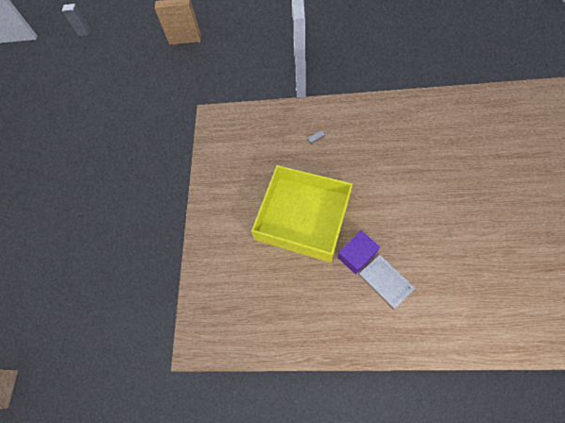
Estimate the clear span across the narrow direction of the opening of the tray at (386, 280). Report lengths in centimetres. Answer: 6.8 cm
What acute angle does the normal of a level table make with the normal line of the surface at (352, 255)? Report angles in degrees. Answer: 1°
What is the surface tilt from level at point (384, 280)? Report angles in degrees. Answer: 0°
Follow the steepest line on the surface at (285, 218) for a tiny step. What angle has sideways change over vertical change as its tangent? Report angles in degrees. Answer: 90°
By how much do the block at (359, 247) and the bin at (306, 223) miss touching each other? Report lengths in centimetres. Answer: 1.4 cm
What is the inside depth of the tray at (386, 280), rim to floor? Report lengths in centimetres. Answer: 1.0 cm
